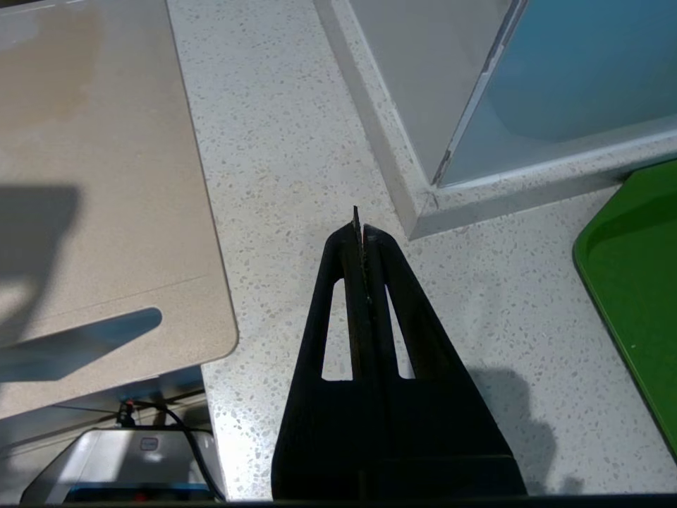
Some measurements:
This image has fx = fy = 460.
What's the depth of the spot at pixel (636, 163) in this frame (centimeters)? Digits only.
33
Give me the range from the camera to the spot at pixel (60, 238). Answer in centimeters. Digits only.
32
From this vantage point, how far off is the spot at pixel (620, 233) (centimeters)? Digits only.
34
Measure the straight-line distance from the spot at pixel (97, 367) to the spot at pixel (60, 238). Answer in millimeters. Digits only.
99
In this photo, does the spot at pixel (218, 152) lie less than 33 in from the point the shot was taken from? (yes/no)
Yes
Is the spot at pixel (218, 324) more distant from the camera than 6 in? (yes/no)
Yes
